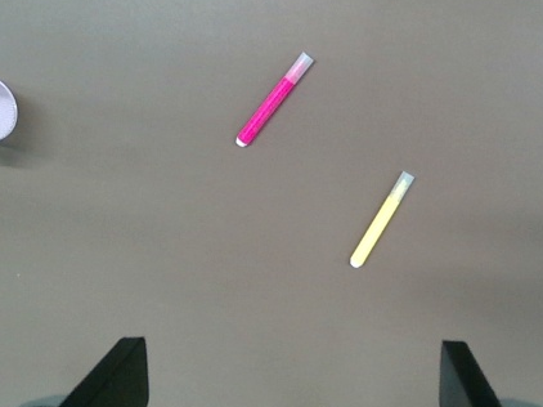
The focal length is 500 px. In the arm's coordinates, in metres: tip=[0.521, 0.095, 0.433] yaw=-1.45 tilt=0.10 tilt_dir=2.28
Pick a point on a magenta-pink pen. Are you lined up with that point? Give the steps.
Magenta-pink pen: pixel (301, 65)
Where the gripper would land: (351, 157)
Error right in the image ≈ -0.056 m
Error up in the image ≈ 0.109 m
Image right, in the arm's axes = (cos(yaw), sin(yaw)) = (cos(-1.45), sin(-1.45)) = (0.121, -0.993)
Image up, in the arm's axes = (-sin(yaw), cos(yaw)) = (0.993, 0.121)
Move = error right * image right + error up * image up = -0.056 * (0.121, -0.993) + 0.109 * (0.993, 0.121) = (0.101, 0.069) m
New position = tip + move = (0.521, 0.095) + (0.101, 0.069) = (0.622, 0.164) m
Distance to move = sqrt(0.101^2 + 0.069^2) = 0.122 m
Lined up (within 0.02 m)? 0.122 >= 0.02, so no
